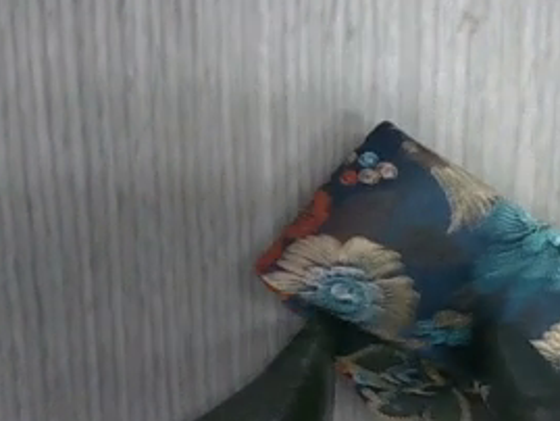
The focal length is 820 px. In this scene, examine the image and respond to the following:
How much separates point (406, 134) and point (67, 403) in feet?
0.25

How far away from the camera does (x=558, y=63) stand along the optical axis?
5.75 inches

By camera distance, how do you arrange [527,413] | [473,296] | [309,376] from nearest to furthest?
[527,413], [309,376], [473,296]

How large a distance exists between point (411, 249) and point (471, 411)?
0.04 m

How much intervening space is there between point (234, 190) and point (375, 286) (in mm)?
30

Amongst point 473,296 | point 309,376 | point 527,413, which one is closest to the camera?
point 527,413

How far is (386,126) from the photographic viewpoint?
0.14m

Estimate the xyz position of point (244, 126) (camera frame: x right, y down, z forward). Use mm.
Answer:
(-6, -15, 146)

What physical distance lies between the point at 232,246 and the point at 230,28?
0.125 ft

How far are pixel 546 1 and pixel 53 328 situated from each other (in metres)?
0.10

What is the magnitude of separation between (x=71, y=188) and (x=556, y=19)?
0.09 meters

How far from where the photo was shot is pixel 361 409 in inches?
6.17

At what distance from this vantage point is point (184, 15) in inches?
5.61

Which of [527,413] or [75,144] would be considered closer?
[527,413]

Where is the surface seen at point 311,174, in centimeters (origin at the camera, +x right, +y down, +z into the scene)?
(0.6, -0.6, 14.8)

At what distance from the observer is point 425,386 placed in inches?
5.86

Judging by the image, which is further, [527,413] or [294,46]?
[294,46]

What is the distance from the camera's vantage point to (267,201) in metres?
0.15

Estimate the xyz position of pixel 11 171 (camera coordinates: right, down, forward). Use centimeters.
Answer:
(-4.4, -0.6, 14.6)

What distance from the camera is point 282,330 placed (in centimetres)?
15.3

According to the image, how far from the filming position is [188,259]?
15.0 centimetres

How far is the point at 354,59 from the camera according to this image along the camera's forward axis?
145mm

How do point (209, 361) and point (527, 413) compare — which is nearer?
point (527, 413)
